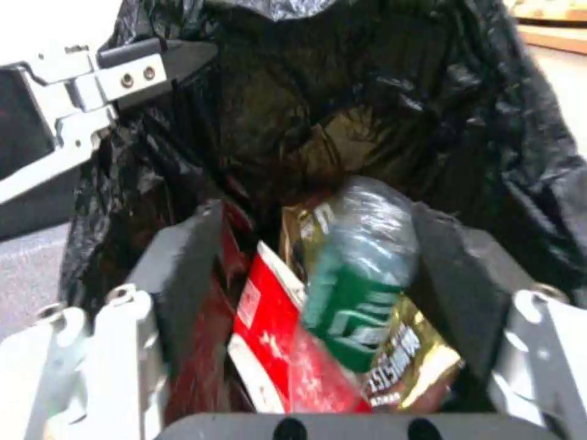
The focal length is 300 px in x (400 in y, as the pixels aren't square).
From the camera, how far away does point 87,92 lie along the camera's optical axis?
138 mm

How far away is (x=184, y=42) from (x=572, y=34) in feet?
1.858

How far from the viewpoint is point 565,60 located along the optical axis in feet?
1.433

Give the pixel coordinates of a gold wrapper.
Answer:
[409,360]

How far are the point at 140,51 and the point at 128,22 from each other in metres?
0.020

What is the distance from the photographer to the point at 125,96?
0.147 metres

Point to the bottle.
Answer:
(361, 262)

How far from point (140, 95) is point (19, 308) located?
0.613 metres

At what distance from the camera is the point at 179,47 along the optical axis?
160 millimetres

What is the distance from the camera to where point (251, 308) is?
279 mm

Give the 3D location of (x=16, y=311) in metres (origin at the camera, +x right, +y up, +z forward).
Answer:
(-0.518, -0.127, 0.548)

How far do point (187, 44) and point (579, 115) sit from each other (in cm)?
55.8

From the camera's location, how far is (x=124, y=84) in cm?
14.6

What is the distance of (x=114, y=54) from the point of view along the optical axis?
0.469ft

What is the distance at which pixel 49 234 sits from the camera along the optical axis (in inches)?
21.05

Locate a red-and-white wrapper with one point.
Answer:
(275, 330)

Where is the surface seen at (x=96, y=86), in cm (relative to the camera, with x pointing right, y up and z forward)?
(-9.5, 4.8, 14.0)
